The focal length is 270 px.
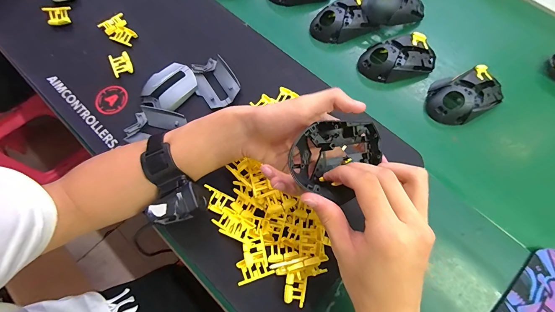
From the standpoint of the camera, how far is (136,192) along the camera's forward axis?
30.8 centimetres

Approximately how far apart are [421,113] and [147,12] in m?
0.47

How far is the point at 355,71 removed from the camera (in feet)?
1.43

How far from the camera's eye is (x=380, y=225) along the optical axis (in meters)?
0.20

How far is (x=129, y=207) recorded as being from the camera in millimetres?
321

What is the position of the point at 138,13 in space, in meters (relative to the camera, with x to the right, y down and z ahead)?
(-0.231, -0.238, 0.458)

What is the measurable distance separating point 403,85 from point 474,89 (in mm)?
92

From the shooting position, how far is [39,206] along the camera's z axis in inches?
10.31

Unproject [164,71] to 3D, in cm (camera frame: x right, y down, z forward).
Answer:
(-16.6, -12.5, 40.6)

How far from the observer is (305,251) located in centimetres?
31.8

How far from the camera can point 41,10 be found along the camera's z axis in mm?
458

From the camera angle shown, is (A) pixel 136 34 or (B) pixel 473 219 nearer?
(B) pixel 473 219

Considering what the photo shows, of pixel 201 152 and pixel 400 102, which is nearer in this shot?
pixel 201 152

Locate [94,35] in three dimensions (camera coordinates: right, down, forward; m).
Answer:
(-0.302, -0.198, 0.453)

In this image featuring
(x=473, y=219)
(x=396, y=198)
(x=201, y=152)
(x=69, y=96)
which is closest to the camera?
(x=396, y=198)

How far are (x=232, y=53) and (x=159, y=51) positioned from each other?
0.382ft

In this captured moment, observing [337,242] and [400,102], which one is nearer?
[337,242]

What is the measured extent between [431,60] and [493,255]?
0.29 meters

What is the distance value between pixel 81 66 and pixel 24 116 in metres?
0.49

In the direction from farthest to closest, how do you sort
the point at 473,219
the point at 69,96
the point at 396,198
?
the point at 69,96 → the point at 473,219 → the point at 396,198

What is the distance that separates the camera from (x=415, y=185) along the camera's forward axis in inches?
8.93

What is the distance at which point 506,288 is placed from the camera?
315 millimetres

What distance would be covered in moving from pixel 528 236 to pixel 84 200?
1.777ft
